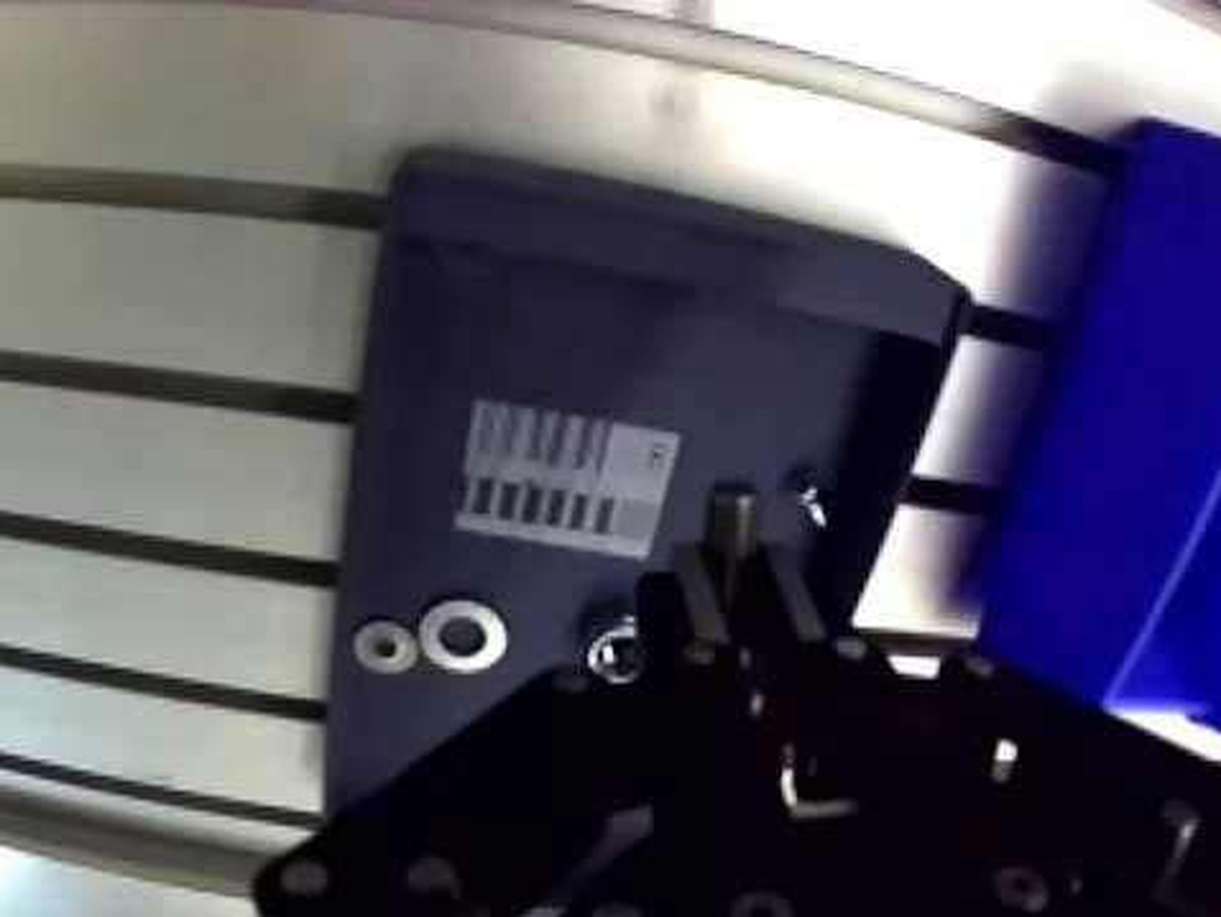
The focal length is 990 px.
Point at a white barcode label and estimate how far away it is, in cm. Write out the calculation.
Location: (565, 476)
Edges: (462, 463), (666, 498)
Apparent size = √((666 - 462)² + (498 - 463)²) = 207 px
Physical size ≈ 5.1 cm
Distance from the camera = focal length · physical size / apparent size = 990 · 5.1 / 207 = 24.4 cm
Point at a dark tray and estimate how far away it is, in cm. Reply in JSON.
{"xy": [578, 335], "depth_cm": 22.4}
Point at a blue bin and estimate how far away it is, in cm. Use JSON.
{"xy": [1217, 435], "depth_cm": 17.0}
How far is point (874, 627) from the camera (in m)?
0.28
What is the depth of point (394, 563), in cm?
25.1
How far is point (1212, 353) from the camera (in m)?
0.17
